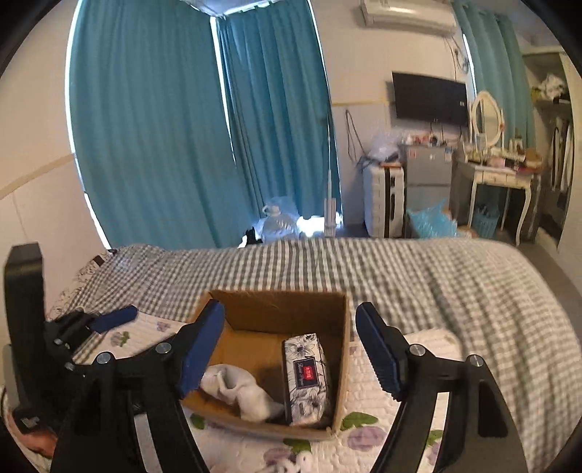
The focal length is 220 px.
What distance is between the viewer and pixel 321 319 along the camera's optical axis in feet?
1.051

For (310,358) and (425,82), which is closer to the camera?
(310,358)

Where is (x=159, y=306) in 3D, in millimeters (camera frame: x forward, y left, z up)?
(469, 322, -153)

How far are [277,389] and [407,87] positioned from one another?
2.067m

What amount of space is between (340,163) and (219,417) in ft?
6.574

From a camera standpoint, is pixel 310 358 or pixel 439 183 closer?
pixel 310 358

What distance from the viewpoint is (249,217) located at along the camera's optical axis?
225.6 cm

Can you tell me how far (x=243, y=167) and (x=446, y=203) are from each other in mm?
1833

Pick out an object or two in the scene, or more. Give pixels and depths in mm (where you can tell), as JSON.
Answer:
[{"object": "grey checked bedspread", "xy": [437, 277], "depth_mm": 402}, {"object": "red label", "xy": [307, 375], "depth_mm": 222}, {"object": "balled white sock", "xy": [242, 389], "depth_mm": 235}, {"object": "open cardboard box", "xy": [344, 328]}]

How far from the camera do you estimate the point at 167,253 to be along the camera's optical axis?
0.686 metres

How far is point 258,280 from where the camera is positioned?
1.597ft

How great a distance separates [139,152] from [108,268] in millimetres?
665

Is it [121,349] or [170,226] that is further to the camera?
[170,226]

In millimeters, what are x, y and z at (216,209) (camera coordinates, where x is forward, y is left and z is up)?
(1681, 579, 272)

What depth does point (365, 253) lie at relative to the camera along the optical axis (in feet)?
1.630

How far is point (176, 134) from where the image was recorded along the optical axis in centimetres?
120.1

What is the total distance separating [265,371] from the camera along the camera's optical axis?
312mm

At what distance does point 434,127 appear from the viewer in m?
1.452
